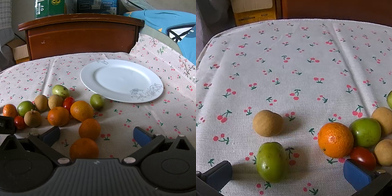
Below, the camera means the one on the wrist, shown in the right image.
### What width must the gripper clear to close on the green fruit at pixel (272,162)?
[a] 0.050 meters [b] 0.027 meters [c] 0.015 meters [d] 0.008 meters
b

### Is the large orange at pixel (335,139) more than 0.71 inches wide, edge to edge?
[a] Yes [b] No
a

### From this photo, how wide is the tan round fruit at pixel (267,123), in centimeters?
3.0 centimeters

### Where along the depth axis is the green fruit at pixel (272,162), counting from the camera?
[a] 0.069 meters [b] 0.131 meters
b

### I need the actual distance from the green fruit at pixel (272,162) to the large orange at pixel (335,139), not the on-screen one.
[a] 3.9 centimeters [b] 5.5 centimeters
b

